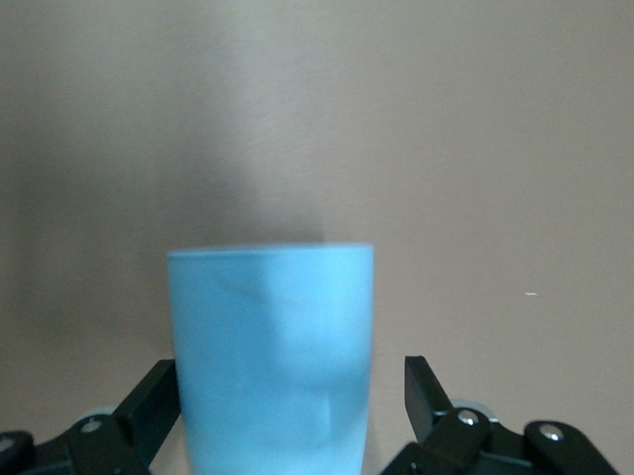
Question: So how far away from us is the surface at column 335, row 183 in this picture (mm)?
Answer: approx. 206 mm

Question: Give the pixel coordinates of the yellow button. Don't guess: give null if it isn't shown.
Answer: null

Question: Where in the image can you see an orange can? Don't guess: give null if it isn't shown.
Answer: null

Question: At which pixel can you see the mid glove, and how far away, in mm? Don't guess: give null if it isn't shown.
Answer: null

